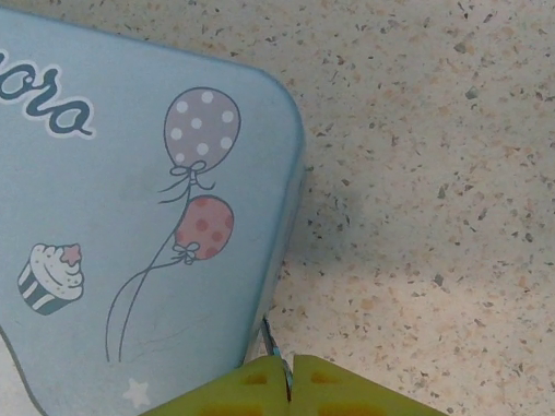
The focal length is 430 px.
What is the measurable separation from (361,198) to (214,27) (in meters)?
0.085

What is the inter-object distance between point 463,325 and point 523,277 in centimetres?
2.7

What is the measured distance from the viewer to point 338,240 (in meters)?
0.157

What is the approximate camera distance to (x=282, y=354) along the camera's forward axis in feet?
0.517

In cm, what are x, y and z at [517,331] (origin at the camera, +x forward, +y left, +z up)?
(14.9, -8.6, -4.4)

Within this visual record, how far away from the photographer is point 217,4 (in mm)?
164

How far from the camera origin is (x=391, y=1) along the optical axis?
0.157 m

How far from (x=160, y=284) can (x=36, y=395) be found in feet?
0.116

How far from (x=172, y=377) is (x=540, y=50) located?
16.0 centimetres

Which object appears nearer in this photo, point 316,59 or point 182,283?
point 182,283

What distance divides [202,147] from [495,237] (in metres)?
0.116

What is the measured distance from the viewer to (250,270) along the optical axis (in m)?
0.084

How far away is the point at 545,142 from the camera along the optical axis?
0.150 metres

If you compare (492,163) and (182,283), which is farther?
(492,163)

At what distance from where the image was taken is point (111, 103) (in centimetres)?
8.6

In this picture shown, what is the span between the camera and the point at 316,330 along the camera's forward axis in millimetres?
157

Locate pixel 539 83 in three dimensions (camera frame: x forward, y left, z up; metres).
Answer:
(0.151, -0.093, 0.044)

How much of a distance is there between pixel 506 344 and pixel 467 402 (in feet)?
0.083

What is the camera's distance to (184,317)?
3.30 inches

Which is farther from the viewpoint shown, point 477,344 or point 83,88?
point 477,344

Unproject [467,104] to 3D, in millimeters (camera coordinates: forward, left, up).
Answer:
(153, -68, 37)
